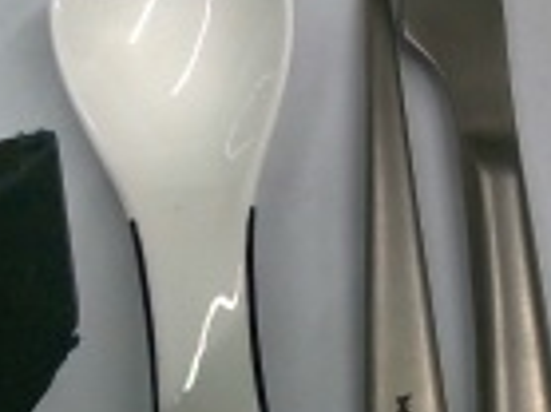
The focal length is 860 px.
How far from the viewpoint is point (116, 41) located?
0.153m

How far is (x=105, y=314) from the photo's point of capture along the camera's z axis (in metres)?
0.142

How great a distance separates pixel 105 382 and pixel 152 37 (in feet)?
0.190

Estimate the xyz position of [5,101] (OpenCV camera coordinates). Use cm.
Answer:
(-4.8, -2.0, 16.5)

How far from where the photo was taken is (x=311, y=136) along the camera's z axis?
15.7 cm

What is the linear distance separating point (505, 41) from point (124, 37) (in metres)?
0.071

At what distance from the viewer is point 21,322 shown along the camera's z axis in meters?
0.084

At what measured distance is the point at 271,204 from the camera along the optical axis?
15.0 cm

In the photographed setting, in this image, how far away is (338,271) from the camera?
142mm

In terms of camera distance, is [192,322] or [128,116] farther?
[128,116]

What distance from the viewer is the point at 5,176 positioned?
3.19 inches

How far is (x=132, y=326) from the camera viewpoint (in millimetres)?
141

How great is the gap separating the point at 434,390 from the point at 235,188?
0.043 metres

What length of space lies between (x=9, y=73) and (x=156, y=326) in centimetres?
6.9

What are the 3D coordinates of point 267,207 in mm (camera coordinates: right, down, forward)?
(-1, 0, 149)

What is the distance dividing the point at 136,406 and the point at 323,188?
46 millimetres

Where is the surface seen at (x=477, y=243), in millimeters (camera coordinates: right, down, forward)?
(33, 6, 139)

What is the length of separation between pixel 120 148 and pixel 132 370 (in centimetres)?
3.5

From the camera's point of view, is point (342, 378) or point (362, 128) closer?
point (342, 378)

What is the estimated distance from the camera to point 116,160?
143 millimetres
